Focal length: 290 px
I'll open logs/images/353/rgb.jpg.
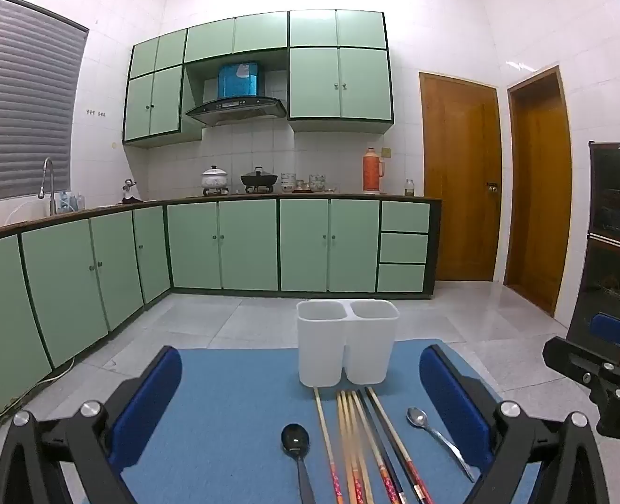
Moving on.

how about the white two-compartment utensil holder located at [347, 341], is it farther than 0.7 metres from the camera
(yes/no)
No.
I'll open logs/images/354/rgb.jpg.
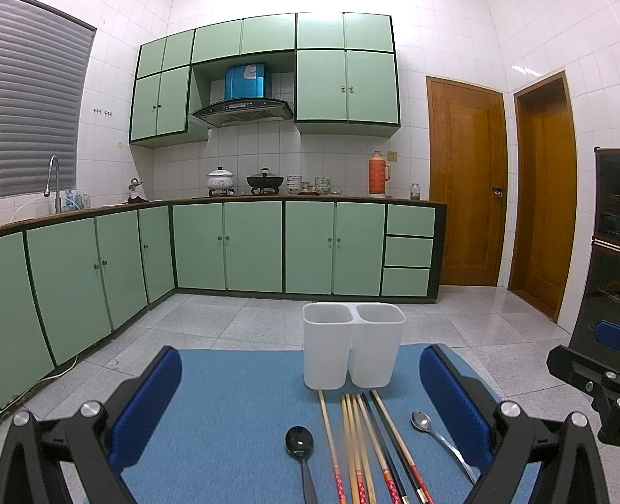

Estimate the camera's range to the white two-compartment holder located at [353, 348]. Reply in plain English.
Maybe 0.41 metres.
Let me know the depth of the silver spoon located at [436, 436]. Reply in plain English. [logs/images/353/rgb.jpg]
I'd estimate 0.29 metres.
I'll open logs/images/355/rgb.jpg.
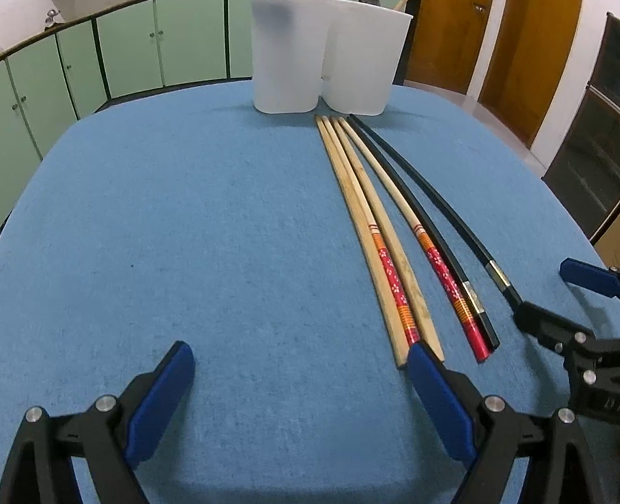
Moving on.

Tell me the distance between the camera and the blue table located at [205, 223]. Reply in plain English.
Somewhere near 0.16 metres.
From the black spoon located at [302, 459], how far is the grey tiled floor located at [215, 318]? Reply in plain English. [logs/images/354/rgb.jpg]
Approximately 1.68 metres.
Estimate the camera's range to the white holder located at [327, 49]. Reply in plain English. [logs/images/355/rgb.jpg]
That's 0.22 metres.
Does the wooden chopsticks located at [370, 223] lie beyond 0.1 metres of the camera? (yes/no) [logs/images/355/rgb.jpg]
Yes.
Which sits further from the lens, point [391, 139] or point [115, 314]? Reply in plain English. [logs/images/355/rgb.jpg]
The more distant is point [391, 139].
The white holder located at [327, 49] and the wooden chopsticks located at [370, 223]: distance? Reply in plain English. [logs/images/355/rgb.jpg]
About 0.18 metres apart.
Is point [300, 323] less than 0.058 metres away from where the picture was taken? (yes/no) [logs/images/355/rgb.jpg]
No.
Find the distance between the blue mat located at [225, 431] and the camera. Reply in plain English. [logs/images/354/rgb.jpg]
About 0.31 metres from the camera.
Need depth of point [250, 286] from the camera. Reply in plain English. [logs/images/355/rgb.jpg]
Roughly 0.14 metres from the viewpoint.
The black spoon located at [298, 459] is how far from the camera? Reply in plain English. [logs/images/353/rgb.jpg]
I'd say 0.27 metres.
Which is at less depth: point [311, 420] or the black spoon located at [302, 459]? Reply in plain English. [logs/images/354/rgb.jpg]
That's the black spoon located at [302, 459].
